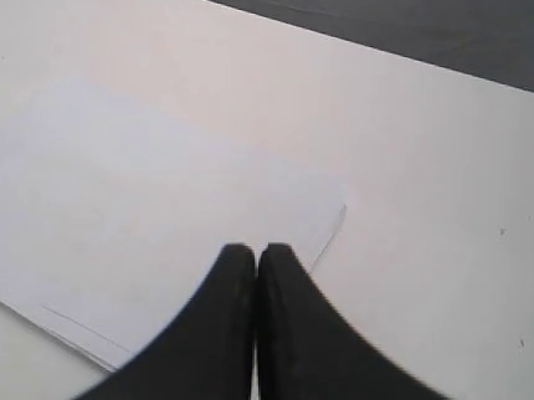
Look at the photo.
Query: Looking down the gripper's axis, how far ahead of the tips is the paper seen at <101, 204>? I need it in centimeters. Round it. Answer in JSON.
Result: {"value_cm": 34}
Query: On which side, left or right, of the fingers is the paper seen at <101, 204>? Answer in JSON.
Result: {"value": "left"}
